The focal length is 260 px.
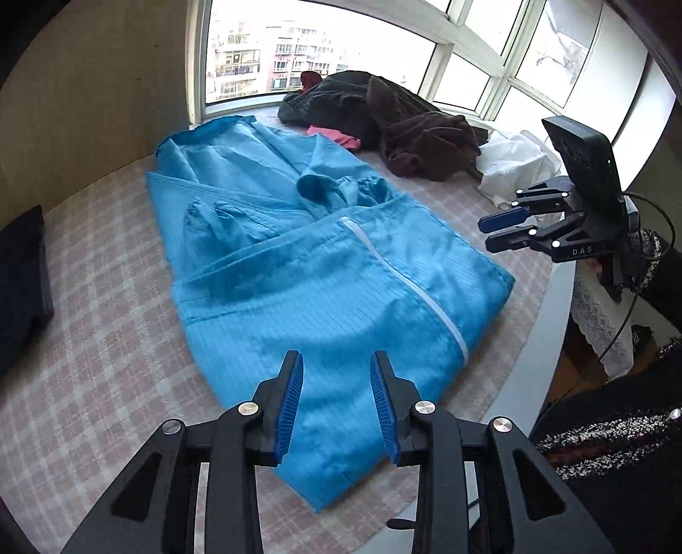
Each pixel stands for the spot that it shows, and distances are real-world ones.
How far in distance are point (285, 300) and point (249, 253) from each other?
0.157 ft

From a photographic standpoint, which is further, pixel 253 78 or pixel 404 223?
pixel 253 78

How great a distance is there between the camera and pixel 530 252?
1.283 feet

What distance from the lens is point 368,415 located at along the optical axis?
0.168 metres

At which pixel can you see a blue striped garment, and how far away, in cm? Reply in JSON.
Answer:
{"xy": [341, 277], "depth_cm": 22.2}

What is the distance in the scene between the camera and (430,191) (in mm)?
401

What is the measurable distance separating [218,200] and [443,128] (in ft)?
1.244

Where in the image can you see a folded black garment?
(21, 277)

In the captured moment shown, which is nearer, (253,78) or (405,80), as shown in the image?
(253,78)

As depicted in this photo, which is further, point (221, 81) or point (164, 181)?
point (221, 81)

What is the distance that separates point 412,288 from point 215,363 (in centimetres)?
16.6

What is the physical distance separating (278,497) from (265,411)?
0.419ft

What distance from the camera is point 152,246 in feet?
0.745

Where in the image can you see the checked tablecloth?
(107,362)

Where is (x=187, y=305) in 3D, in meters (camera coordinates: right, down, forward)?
(-0.115, 0.013, 0.178)

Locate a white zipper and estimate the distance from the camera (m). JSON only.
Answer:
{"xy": [410, 284], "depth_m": 0.222}

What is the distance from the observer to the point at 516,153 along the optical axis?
0.357 meters

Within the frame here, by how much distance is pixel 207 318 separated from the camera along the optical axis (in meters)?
0.177

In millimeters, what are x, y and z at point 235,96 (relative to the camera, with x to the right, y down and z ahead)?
(-244, -457, 470)

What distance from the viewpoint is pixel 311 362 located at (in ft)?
0.594

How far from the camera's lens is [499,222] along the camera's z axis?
0.775 feet
